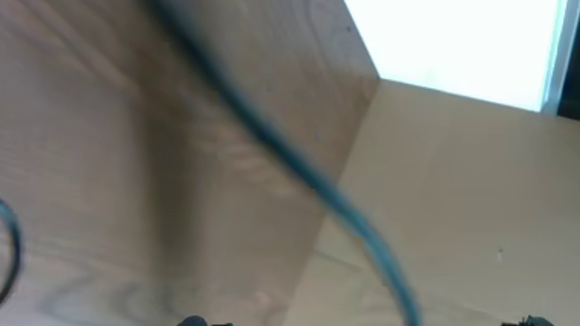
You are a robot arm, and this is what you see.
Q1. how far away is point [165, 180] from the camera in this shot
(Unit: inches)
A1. 24.1 inches

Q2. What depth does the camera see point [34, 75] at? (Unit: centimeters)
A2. 44.5 centimeters

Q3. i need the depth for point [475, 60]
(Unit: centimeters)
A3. 86.1 centimeters

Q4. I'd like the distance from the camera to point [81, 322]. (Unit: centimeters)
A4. 56.4 centimeters

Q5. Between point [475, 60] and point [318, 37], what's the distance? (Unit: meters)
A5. 0.290 meters

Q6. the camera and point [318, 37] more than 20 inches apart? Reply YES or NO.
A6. YES

